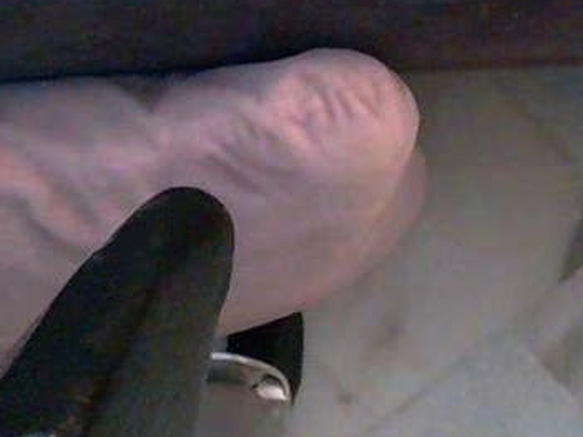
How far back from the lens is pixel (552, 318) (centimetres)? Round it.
63 cm.

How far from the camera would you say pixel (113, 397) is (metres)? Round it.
0.06 m.

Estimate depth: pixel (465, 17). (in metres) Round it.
0.32 m.

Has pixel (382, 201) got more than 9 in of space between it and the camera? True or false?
True.

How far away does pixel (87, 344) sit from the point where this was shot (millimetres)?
64 mm.

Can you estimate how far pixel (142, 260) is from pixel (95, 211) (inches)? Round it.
11 in.

